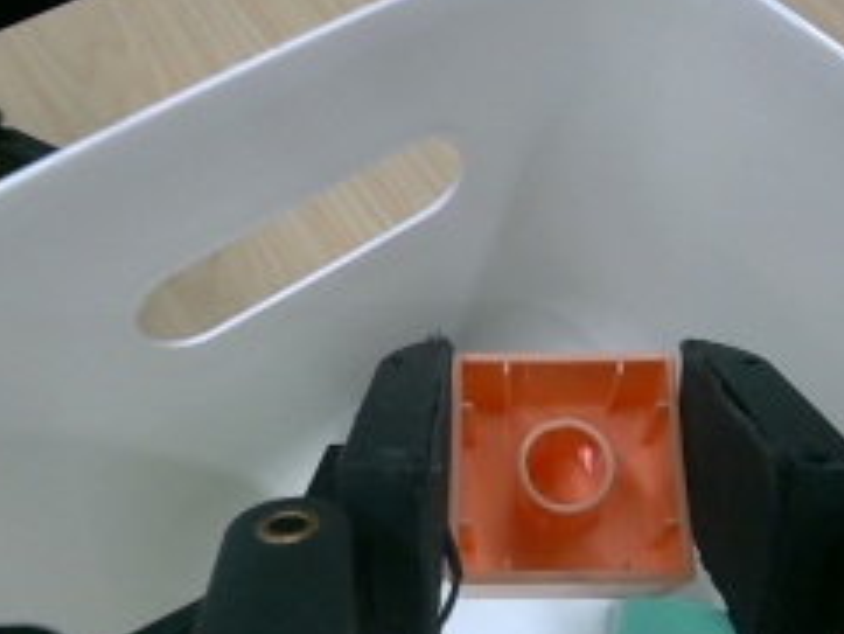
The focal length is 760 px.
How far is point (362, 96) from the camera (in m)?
0.154
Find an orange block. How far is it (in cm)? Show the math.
Position in the image: (569, 527)
Endpoints: (574, 359), (574, 593)
Span in the image = 593 - 359 = 234 px
Actual span ~ 3.3 cm
Depth = focal length * actual span / span in the image = 760 * 3.3 / 234 = 10.7 cm
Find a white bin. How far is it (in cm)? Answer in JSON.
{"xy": [716, 190], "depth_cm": 17.8}
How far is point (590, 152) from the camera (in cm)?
19.4
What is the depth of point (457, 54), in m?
0.160
